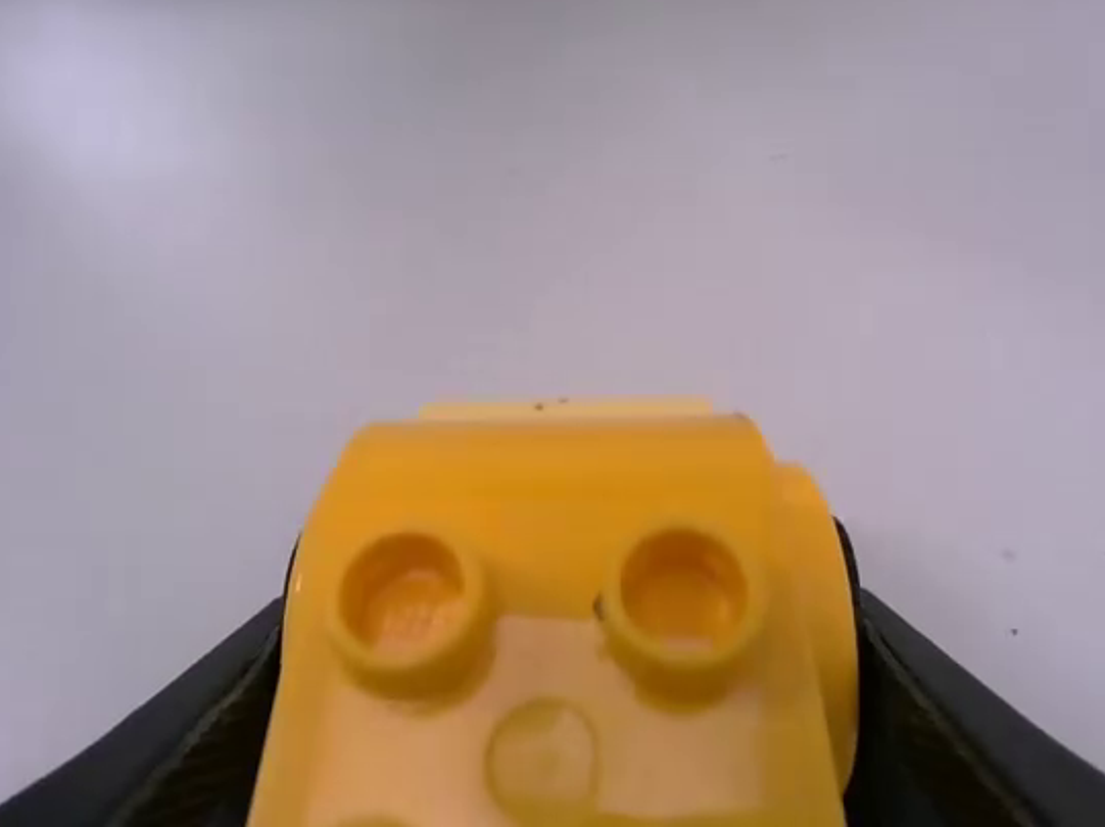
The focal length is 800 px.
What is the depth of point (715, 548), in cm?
6.6
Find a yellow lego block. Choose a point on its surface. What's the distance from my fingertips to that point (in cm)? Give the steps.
Where the fingertips would meet: at (574, 640), depth ~ 9.5 cm
Yellow lego block: at (568, 613), depth ~ 6.6 cm
Forward = object depth - fingertip depth = 6.6 - 9.5 = -2.9 cm
Right of the fingertips ~ -0.1 cm
Down from the fingertips ~ -1.3 cm
Straight-line distance = sqrt(forward**2 + right**2 + down**2) = sqrt((-2.9)**2 + (-0.1)**2 + (-1.3)**2) = 3.2 cm
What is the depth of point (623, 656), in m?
0.063
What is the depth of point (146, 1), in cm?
23.8
